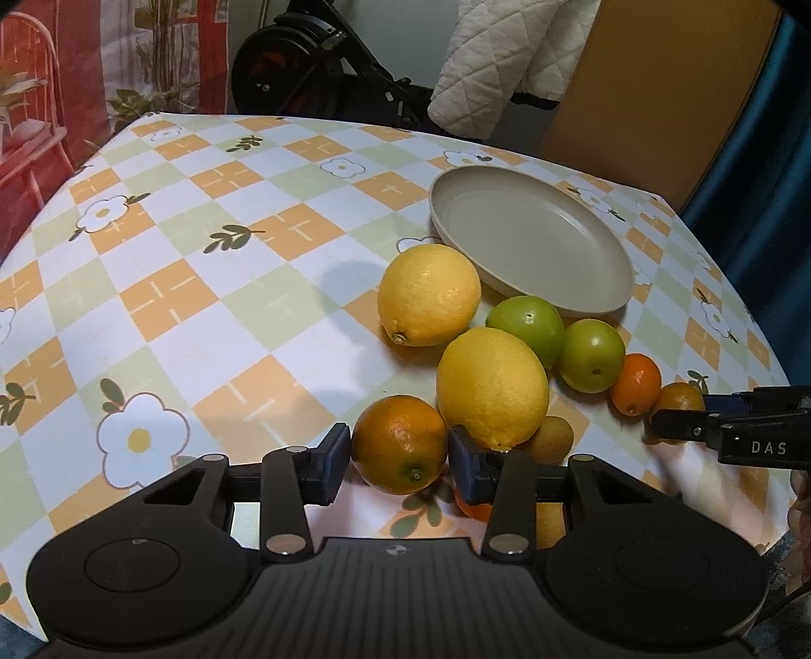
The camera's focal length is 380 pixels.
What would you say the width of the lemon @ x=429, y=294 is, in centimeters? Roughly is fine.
6 centimeters.

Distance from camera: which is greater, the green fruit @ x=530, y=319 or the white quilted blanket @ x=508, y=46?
The white quilted blanket.

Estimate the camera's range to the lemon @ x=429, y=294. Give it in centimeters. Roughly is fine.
19 centimeters.

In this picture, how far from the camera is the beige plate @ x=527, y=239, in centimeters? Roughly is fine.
32 centimeters.

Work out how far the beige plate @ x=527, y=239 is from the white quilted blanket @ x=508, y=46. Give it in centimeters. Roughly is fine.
59 centimeters.

